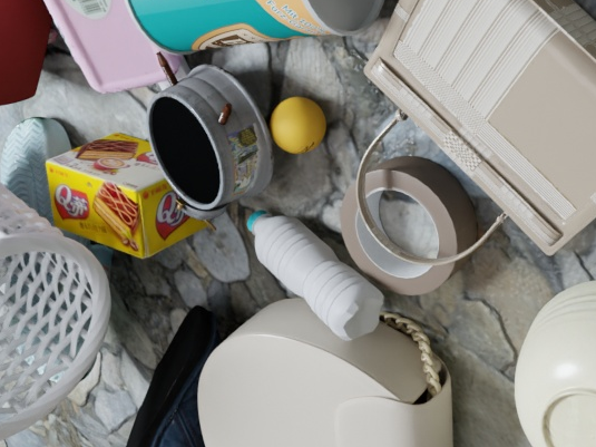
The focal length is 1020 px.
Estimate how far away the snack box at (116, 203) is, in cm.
83.1
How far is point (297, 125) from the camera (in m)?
0.708
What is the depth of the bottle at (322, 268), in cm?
76.2
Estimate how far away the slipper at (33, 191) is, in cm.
93.0
